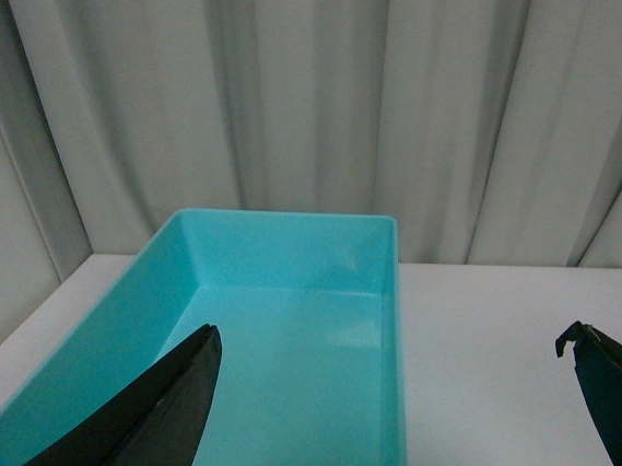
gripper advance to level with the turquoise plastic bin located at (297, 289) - 33.4 cm.
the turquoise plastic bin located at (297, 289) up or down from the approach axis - Down.
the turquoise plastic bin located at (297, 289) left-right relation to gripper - Left.
